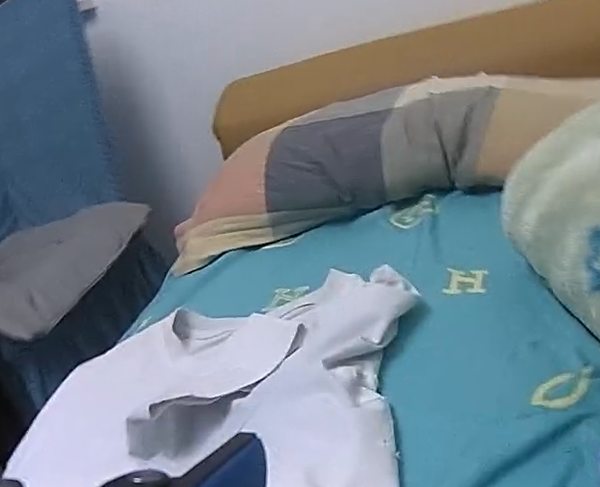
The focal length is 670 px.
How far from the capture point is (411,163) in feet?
2.555

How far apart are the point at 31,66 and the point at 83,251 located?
44.6cm

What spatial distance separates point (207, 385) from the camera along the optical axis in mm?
583

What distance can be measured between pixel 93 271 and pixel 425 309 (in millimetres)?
683

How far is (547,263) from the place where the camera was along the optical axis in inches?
19.24

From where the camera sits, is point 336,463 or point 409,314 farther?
point 409,314

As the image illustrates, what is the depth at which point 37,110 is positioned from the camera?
131.5 centimetres

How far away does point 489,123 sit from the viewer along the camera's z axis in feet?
2.427

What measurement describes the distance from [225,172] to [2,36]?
29.71 inches

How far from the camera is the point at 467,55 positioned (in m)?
1.009

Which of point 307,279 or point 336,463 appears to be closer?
point 336,463

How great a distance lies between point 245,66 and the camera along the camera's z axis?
50.58 inches

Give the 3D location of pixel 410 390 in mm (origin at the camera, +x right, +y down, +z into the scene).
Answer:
(82, 111, 491)

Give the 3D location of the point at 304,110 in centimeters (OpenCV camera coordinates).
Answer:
(0.3, -22.2, 110.3)

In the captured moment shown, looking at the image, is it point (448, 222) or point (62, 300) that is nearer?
point (448, 222)

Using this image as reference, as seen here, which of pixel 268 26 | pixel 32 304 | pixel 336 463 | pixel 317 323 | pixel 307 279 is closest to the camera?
pixel 336 463

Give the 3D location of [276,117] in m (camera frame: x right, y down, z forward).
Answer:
(-0.043, -0.213, 1.123)

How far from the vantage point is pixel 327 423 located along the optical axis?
1.479ft

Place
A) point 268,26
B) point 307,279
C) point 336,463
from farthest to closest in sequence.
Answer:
point 268,26 > point 307,279 > point 336,463

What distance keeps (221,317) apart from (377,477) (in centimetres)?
35.9

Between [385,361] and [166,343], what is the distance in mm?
237

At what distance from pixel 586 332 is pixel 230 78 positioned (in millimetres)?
987

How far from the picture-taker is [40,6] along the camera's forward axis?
1.222 m
